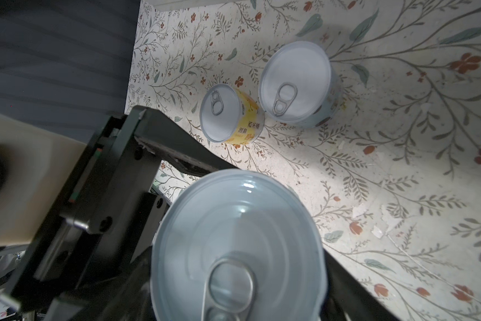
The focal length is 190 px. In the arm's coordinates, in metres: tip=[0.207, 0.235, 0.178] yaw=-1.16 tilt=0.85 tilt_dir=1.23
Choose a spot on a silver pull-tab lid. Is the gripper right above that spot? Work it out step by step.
Silver pull-tab lid: at (229, 285)
Spot straight below the gripper: (233, 257)
Offset right in the image ≈ 0.009 m (as if seen from straight overhead; perspective puts the point's pixel left of the landing spot)
Offset up in the image ≈ -0.004 m
Image right, in the arm's axes = (cos(yaw), sin(yaw)) = (cos(-1.16), sin(-1.16)) = (0.399, -0.917)
Image up, in the arm's axes = (-sin(yaw), cos(yaw)) = (0.917, 0.399)
Move = offset right × image right + offset up × image up = 0.009 × (0.399, -0.917) + (-0.004) × (0.917, 0.399) = (0.000, -0.010) m
Goal = tip + move = (0.207, 0.235) + (0.000, -0.010) = (0.207, 0.225) m
Length of the move = √(0.000² + (-0.010)²) = 0.010 m
Lined up (within 0.02 m)? 0.010 < 0.02, so yes
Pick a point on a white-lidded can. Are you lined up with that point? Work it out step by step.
White-lidded can: at (299, 88)
Spot straight below the gripper: (233, 257)
Offset right in the image ≈ -0.002 m
Offset up in the image ≈ 0.114 m
Image right, in the arm's axes = (cos(yaw), sin(yaw)) = (cos(-1.16), sin(-1.16)) = (0.399, -0.917)
Image up, in the arm's axes = (-sin(yaw), cos(yaw)) = (0.917, 0.399)
Move = offset right × image right + offset up × image up = -0.002 × (0.399, -0.917) + 0.114 × (0.917, 0.399) = (0.104, 0.047) m
Goal = tip + move = (0.207, 0.235) + (0.104, 0.047) = (0.311, 0.282) m
Length of the move = √(0.104² + 0.047²) = 0.114 m
Lined up (within 0.02 m)? 0.114 ≥ 0.02, so no
